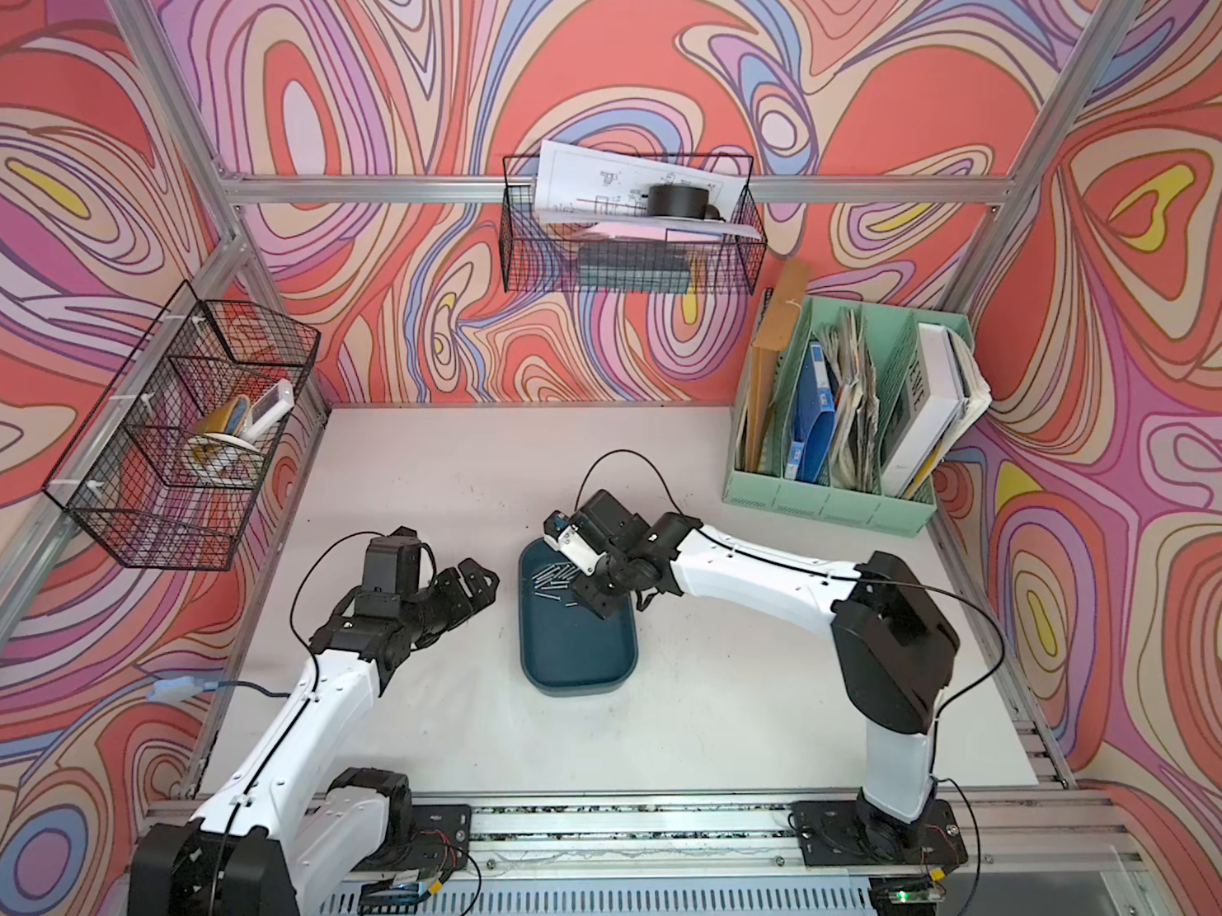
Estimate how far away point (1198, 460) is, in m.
0.651
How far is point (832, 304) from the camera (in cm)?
102.4
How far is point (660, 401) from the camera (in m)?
1.261
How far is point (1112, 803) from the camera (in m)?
0.774
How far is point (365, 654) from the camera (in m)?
0.568
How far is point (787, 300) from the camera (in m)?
0.895
